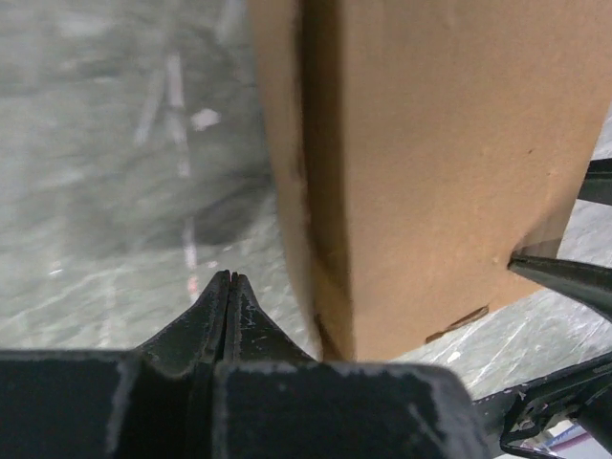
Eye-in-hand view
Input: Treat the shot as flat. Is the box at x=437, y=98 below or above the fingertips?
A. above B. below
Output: A
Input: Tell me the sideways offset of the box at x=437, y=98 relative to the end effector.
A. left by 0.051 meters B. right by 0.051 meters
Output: B
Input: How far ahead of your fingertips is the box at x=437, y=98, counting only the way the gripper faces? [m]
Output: 0.007 meters
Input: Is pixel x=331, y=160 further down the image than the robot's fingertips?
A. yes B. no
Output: B
